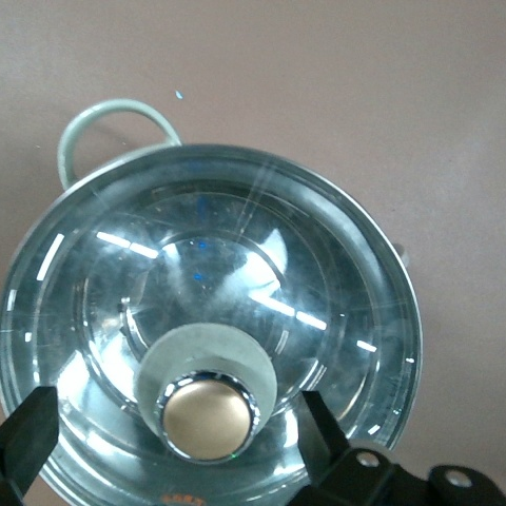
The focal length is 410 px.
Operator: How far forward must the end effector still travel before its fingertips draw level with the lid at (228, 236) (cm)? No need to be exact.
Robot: 12 cm
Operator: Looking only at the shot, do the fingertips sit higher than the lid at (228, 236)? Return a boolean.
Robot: False
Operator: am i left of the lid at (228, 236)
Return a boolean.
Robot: True
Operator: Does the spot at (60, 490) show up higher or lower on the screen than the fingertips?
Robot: Lower
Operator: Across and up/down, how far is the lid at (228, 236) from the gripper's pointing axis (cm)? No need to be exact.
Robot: Right 3 cm; up 7 cm
